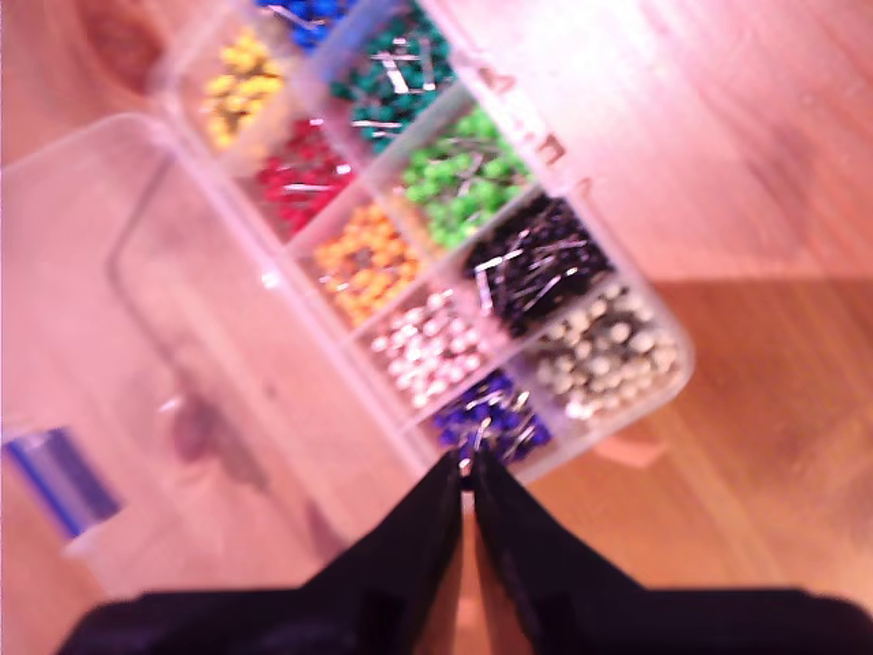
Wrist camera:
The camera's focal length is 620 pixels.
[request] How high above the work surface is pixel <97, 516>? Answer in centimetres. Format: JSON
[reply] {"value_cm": 4.9}
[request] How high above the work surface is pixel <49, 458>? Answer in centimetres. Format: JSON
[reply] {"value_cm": 5.0}
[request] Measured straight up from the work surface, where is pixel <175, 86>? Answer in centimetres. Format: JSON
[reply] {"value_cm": 0.0}
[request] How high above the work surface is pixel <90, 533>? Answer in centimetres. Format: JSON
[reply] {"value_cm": 5.4}
